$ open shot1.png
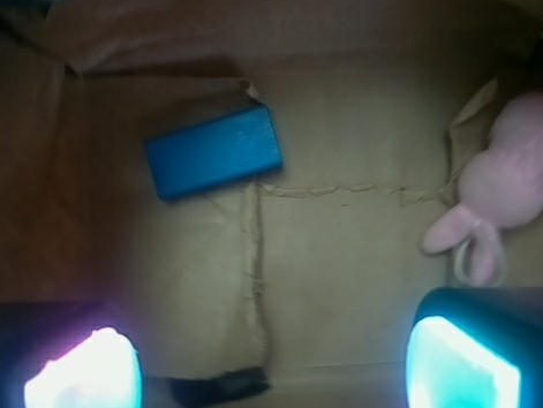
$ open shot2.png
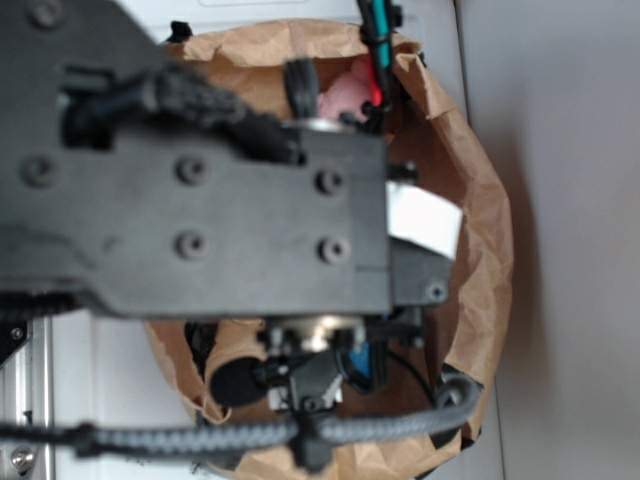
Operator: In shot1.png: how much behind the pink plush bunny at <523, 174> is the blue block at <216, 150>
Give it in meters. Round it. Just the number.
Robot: 0.03
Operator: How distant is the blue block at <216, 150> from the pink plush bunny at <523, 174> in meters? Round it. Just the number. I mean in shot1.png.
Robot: 0.15
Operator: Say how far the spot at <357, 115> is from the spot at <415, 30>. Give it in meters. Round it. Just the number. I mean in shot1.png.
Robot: 0.05
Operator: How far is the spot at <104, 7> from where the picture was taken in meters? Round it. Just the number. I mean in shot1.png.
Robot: 0.15
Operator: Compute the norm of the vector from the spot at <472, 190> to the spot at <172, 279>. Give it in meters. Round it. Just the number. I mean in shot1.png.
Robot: 0.16
